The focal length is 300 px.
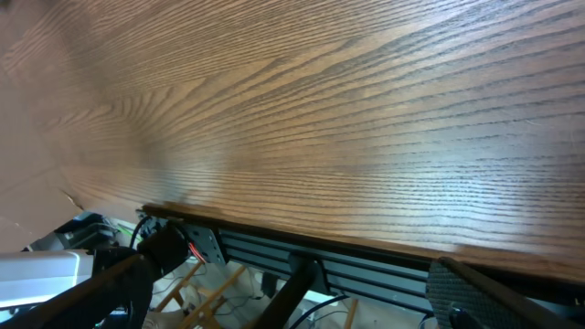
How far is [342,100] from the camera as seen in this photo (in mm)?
260

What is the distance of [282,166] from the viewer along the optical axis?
0.334 meters

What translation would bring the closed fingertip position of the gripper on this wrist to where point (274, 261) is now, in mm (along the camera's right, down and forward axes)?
(-20, 96, 297)

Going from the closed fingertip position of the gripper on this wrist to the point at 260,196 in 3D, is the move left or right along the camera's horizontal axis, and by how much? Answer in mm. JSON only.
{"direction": "left", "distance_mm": 38}

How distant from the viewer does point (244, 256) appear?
429 mm

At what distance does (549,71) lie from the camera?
17.6cm

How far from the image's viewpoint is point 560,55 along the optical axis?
17.1 cm

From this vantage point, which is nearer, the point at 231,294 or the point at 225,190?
the point at 225,190

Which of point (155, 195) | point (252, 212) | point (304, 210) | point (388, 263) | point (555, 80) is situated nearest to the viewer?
point (555, 80)

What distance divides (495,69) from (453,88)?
2.6 cm

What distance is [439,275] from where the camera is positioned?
91mm

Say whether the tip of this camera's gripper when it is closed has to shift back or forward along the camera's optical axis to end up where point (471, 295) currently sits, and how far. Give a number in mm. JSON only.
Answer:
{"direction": "back", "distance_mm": 20}

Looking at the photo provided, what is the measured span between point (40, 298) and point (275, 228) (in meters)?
0.285

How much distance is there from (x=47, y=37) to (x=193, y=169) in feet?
1.260

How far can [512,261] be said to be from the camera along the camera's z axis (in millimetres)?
224

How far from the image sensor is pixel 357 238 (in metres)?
0.316

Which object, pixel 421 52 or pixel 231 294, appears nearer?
pixel 421 52

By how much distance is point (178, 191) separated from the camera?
49.4 centimetres

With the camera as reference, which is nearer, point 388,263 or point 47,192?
point 388,263

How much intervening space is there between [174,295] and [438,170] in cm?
244.9

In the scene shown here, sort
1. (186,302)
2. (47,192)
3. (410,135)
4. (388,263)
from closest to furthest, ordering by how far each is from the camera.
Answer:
1. (410,135)
2. (388,263)
3. (47,192)
4. (186,302)

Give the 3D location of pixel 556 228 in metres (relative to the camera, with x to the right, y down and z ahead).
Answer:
(0.189, 0.047, 0.208)

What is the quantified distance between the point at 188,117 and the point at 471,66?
12.65 inches

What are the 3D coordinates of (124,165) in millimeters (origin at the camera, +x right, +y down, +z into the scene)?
(-320, 5, 571)

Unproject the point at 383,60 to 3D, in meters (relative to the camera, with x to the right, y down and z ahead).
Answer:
(0.072, -0.079, 0.227)

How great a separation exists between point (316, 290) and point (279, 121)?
0.203 m

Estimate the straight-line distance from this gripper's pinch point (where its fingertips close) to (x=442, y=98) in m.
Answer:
0.183
